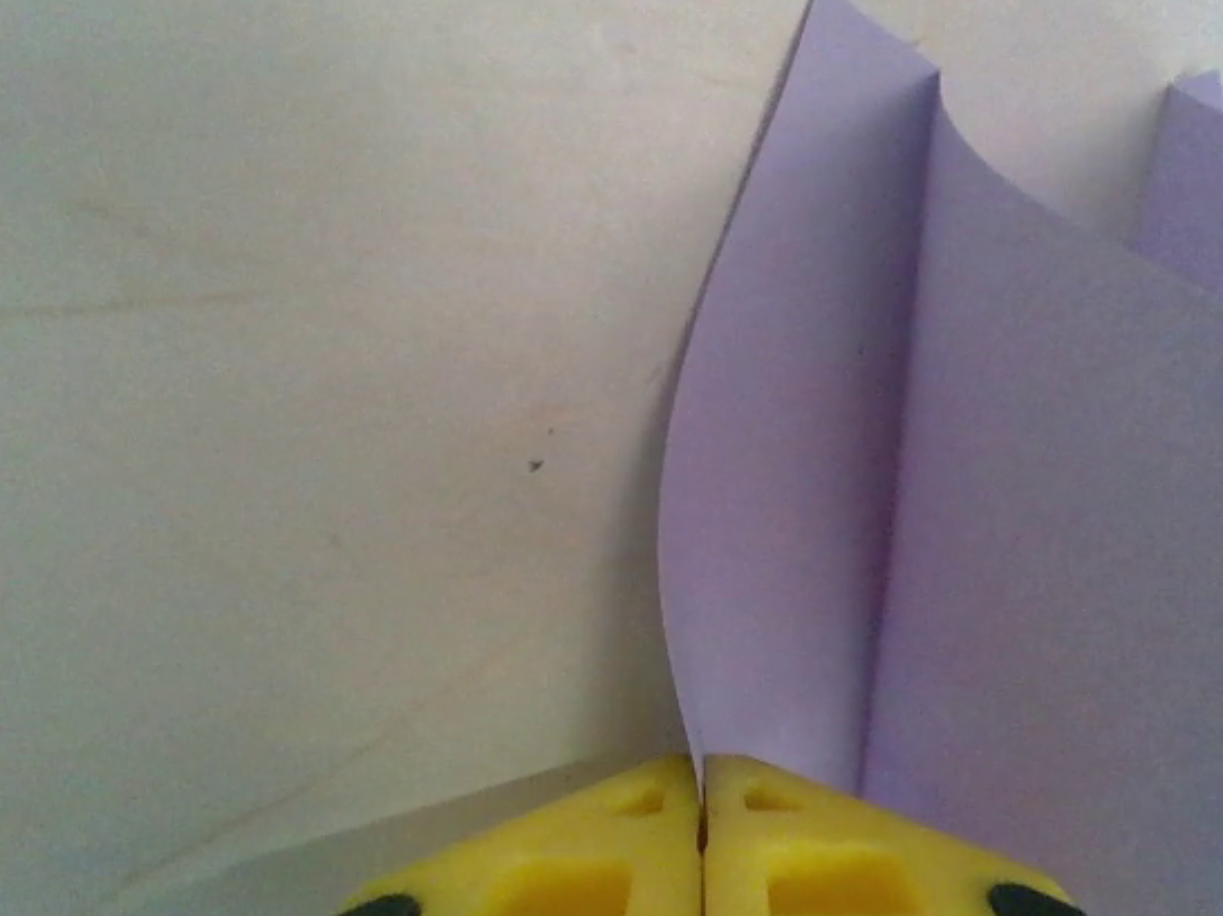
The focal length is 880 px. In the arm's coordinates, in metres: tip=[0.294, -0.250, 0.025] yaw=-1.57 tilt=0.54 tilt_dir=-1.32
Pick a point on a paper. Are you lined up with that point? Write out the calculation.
Paper: at (1127, 664)
Spot straight below the gripper: (668, 759)
Gap right in the picture ≈ 0.028 m
Gap up in the picture ≈ 0.022 m
Picture right, in the arm's axes = (cos(yaw), sin(yaw)) = (cos(-1.57), sin(-1.57)) = (0.001, -1.000)
Picture up, in the arm's axes = (-sin(yaw), cos(yaw)) = (1.000, 0.001)
Move = gap right × picture right + gap up × picture up = 0.028 × (0.001, -1.000) + 0.022 × (1.000, 0.001) = (0.022, -0.028) m
New position = tip + move = (0.294, -0.250) + (0.022, -0.028) = (0.316, -0.278) m
Distance to move = √(0.022² + (-0.028)²) = 0.036 m
Lined up (within 0.02 m)? 0.036 ≥ 0.02, so no
